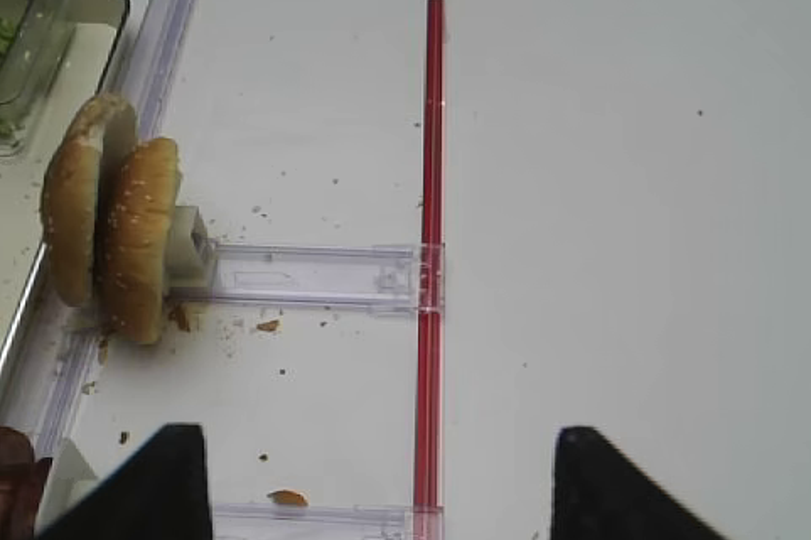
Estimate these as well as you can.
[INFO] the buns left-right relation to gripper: left
